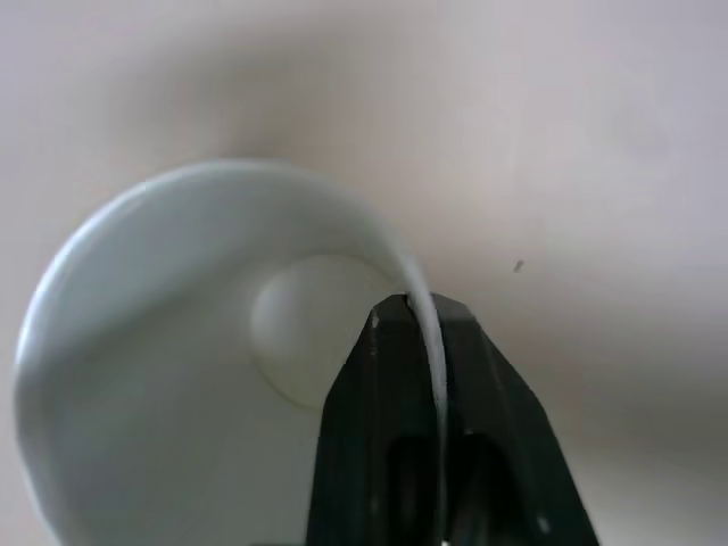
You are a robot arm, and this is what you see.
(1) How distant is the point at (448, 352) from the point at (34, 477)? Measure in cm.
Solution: approximately 7 cm
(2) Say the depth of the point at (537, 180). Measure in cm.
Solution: approximately 15 cm
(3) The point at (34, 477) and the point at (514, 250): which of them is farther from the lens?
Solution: the point at (514, 250)
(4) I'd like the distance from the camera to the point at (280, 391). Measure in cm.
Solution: approximately 14 cm
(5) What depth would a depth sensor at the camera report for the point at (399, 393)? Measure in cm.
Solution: approximately 6 cm
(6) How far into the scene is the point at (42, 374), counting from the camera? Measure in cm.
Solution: approximately 7 cm
